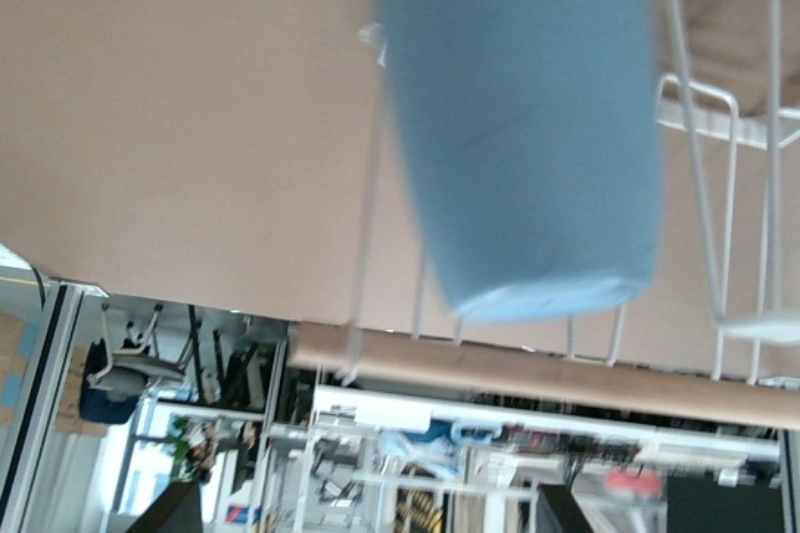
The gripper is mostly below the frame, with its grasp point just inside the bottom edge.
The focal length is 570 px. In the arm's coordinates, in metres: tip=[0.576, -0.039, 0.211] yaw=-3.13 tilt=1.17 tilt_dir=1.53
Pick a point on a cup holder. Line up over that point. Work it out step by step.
Cup holder: at (731, 164)
Spot straight below the gripper: (387, 371)
Offset right in the image ≈ 0.176 m
Offset up in the image ≈ -0.112 m (measured parallel to the ground, though from here the point appears above the landing spot)
Image right, in the arm's axes = (cos(yaw), sin(yaw)) = (cos(-3.13), sin(-3.13)) = (-1.000, -0.012)
Image up, in the arm's axes = (-sin(yaw), cos(yaw)) = (0.012, -1.000)
Move = offset right · image right + offset up · image up = 0.176 · (-1.000, -0.012) + (-0.112) · (0.012, -1.000) = (-0.177, 0.110) m
Goal = tip + move = (0.576, -0.039) + (-0.177, 0.110) = (0.399, 0.071) m
Distance to move = √((-0.177)² + 0.110²) = 0.208 m
Lined up before moving (within 0.02 m)? 0.208 ≥ 0.02, so no
